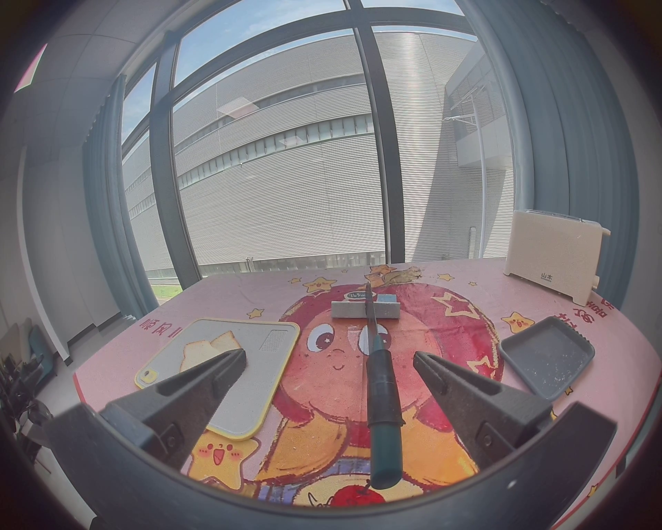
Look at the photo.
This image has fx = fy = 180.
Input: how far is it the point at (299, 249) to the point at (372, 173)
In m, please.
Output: Around 0.563 metres
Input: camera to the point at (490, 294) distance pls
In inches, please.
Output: Around 11.3 inches
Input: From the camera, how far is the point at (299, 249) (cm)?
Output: Around 101.2 centimetres
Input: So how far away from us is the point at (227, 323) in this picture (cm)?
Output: Around 32.3 centimetres
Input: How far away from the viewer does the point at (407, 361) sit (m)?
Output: Around 0.200 metres
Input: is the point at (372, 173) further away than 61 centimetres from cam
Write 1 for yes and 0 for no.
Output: 1
